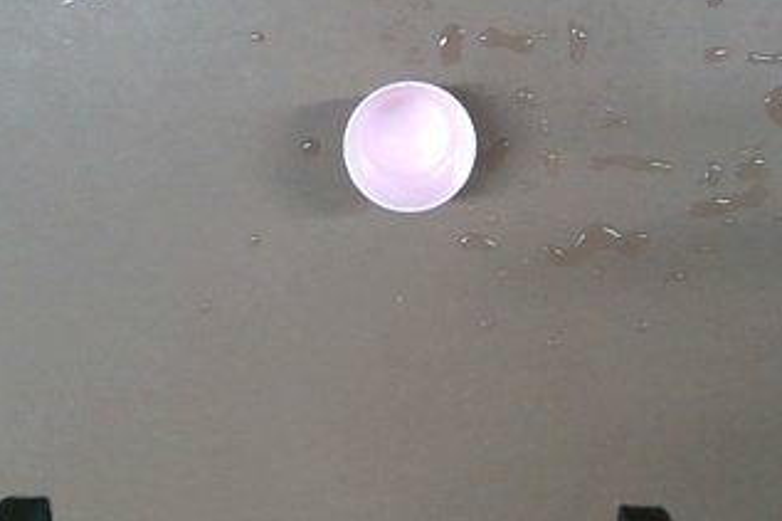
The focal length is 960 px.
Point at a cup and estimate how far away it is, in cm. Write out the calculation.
Pixel: (408, 144)
Edge pixels: (344, 146), (474, 146)
Size in the image = 474 - 344 = 130 px
Physical size ≈ 8.0 cm
Distance = focal length * physical size / size in the image = 960 * 8.0 / 130 = 59.1 cm
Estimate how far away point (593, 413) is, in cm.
67.8
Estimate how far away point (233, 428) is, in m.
0.679
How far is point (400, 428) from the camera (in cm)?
67.9
